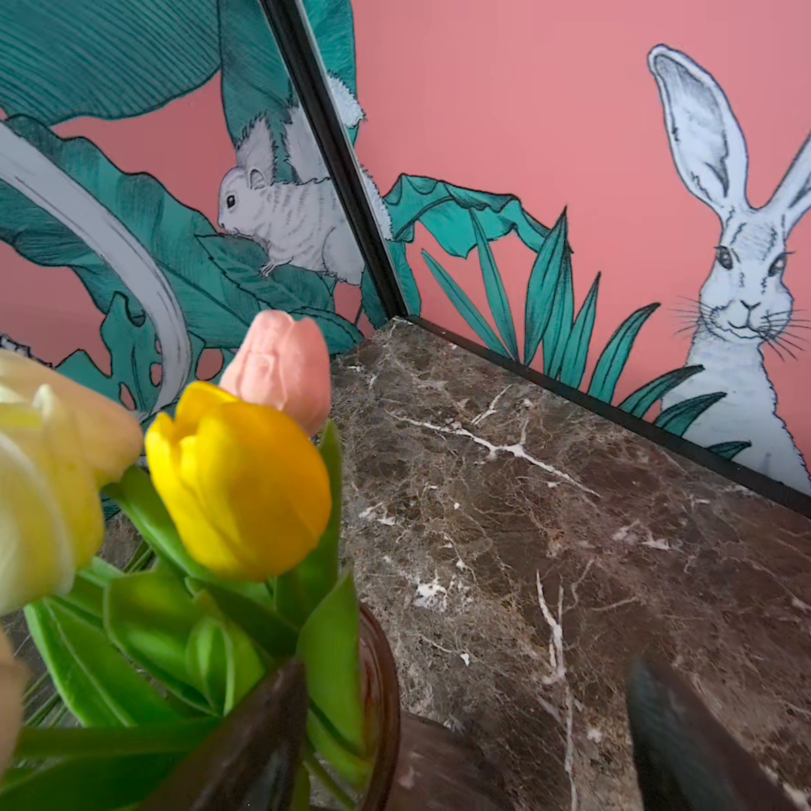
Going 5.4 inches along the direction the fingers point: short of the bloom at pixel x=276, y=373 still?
no
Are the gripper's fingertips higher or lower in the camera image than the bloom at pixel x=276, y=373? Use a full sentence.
In the camera image, the gripper's fingertips appear lower than the bloom at pixel x=276, y=373.
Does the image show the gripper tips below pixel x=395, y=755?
No.
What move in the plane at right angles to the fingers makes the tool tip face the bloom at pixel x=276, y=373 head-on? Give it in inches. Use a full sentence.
Depth aside, aligning with the bloom at pixel x=276, y=373 needs a move of 2.4 inches to the left and 1.3 inches up.
